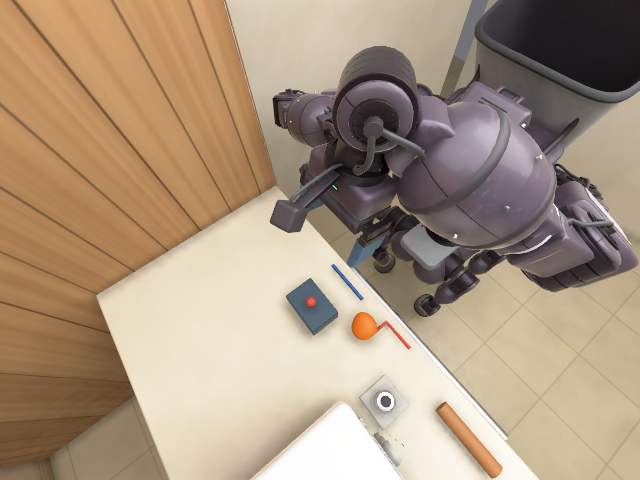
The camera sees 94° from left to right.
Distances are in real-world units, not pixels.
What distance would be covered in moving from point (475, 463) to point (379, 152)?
2.565ft

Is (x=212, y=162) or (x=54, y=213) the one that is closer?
(x=54, y=213)

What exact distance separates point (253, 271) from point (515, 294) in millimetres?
1611

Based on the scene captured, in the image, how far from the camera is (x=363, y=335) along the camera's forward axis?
0.777 meters

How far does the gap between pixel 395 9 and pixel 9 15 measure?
4.739 ft

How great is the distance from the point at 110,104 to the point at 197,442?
0.786 m

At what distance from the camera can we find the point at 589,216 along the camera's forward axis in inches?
14.72

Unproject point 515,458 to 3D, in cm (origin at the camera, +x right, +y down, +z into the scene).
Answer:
(44.9, 50.1, 68.1)

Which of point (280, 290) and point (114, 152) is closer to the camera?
point (114, 152)

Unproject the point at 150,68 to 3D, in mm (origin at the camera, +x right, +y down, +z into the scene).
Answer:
(-336, -340, 589)

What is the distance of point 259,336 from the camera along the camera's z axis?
2.752 ft

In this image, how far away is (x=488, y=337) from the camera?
1.652 meters

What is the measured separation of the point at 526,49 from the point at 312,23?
771mm

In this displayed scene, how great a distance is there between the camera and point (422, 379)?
0.767 metres

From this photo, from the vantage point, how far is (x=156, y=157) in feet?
2.386

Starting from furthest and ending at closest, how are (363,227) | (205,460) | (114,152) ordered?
(205,460) → (114,152) → (363,227)

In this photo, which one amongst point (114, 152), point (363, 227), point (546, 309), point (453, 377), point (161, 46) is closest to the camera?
point (363, 227)

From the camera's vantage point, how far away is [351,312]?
85.7 centimetres

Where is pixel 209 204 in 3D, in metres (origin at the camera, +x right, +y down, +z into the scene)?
(-0.354, -0.114, 0.950)

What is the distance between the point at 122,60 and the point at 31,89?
0.502 ft

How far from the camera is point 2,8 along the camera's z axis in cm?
42.5

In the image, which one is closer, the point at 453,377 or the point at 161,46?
the point at 161,46

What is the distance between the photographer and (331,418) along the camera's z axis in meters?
0.463
